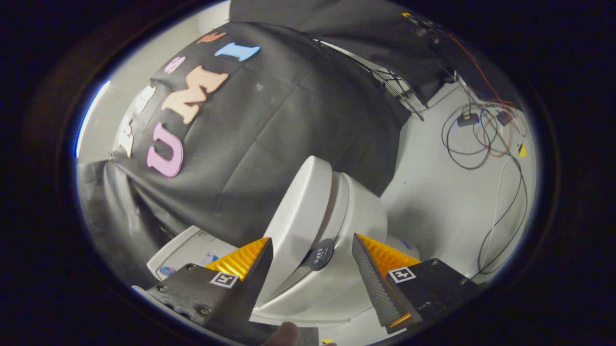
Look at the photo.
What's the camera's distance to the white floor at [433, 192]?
About 47.4 centimetres
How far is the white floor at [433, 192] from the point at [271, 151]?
About 71.7 centimetres
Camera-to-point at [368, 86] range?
About 68.4 centimetres
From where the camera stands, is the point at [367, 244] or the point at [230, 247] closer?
The point at [367, 244]
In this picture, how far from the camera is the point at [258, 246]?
About 12.2 centimetres
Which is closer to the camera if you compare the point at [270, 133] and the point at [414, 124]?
The point at [270, 133]
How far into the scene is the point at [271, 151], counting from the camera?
About 68.7 centimetres
